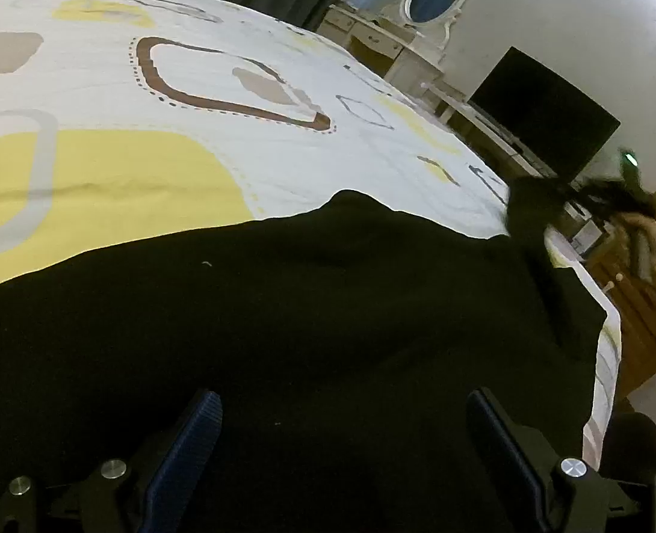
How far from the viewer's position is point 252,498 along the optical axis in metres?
0.10

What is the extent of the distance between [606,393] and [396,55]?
100.03 inches

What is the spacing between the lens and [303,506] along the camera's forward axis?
0.341 feet

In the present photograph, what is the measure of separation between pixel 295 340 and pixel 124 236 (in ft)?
0.31

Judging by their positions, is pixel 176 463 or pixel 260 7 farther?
pixel 260 7

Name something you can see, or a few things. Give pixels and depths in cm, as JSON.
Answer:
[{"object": "bed", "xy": [112, 92], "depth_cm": 25.1}, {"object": "black pants", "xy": [280, 326], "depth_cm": 15.6}]

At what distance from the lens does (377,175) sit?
399 mm

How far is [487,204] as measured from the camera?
63.8cm

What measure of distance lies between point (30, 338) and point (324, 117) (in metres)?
0.45

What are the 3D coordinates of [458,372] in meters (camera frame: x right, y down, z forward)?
(0.073, 0.058, 0.190)

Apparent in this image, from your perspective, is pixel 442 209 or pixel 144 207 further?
pixel 442 209

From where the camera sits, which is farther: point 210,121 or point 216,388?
point 210,121

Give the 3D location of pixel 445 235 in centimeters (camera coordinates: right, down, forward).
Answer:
(9.9, -2.7, 30.1)

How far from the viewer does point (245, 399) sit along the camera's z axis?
0.12 m

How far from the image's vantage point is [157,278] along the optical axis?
14.1cm

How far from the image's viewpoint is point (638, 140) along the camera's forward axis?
4.893 feet

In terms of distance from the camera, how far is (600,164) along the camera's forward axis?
169.5 cm

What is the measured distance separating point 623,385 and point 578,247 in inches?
31.65
